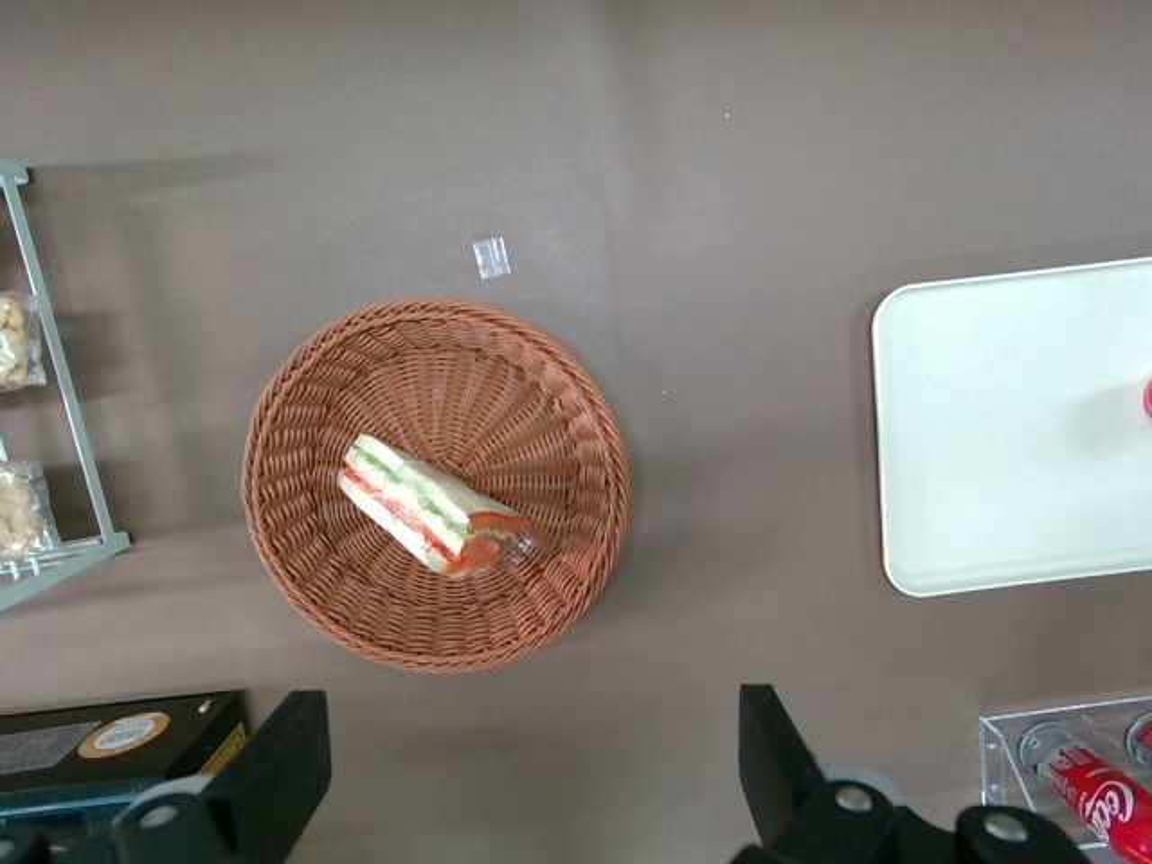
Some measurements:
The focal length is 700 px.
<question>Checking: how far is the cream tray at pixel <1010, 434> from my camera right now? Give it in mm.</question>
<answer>It's roughly 585 millimetres from the lens.</answer>
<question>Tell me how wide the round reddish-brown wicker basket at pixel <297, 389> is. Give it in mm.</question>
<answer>Around 296 millimetres across.</answer>
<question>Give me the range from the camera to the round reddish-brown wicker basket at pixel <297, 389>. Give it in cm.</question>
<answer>Somewhere near 52.8 centimetres.</answer>
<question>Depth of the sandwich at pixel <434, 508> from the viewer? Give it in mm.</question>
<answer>Depth: 486 millimetres.</answer>
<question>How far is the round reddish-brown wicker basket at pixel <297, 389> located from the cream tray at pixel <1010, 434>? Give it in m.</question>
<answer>Approximately 0.581 metres.</answer>
